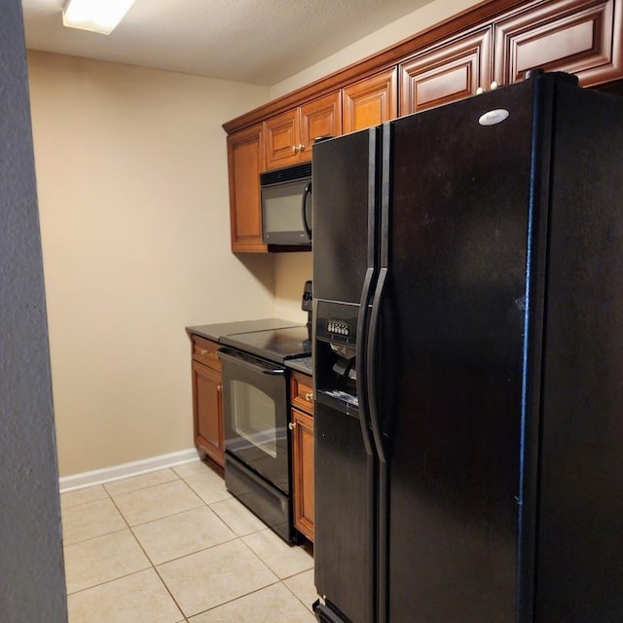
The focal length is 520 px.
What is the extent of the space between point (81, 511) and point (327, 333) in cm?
199

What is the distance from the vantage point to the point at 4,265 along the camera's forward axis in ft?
1.69

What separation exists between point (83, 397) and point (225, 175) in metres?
1.66

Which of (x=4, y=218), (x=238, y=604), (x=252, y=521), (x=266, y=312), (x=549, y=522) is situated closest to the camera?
(x=4, y=218)

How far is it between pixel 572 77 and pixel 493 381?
28.3 inches

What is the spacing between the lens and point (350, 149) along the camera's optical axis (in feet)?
5.32

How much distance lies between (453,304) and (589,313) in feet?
1.07

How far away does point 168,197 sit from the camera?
3.29 metres

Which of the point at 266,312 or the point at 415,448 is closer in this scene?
the point at 415,448

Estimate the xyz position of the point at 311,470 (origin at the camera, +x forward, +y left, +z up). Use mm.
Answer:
(2301, 2, -703)

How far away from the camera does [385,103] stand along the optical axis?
2143mm

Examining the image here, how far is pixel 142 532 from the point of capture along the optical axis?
264 centimetres

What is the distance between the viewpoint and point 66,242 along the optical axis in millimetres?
2998

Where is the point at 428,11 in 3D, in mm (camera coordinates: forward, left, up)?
(2359, -531, 1360)

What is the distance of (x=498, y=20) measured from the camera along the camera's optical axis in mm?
1639

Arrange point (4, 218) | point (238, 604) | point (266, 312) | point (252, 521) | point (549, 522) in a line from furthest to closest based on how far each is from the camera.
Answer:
point (266, 312) > point (252, 521) > point (238, 604) > point (549, 522) > point (4, 218)

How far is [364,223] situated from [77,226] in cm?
210

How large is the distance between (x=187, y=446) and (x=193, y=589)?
1390 mm

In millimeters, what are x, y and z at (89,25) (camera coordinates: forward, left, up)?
(2402, 1025, 1317)

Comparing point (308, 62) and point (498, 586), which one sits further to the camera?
point (308, 62)

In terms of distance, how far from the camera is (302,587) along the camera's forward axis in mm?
2193

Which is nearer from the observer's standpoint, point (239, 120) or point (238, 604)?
point (238, 604)

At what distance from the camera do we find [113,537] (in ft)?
8.52
